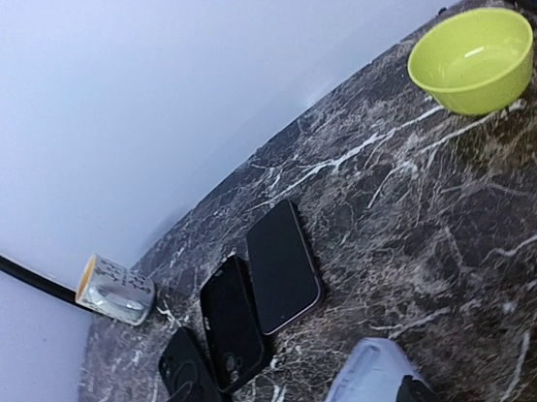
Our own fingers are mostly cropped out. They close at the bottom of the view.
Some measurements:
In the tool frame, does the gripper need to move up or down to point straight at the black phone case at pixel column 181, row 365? In the gripper frame, the vertical direction toward the black phone case at pixel column 181, row 365 is down.
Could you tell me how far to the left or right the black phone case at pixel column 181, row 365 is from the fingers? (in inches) The side offset from the fingertips to the black phone case at pixel column 181, row 365 works out to 5.5 inches to the left.
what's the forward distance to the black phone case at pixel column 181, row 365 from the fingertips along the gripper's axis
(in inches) The forward offset of the black phone case at pixel column 181, row 365 from the gripper's fingertips along the gripper's axis is 7.2 inches.
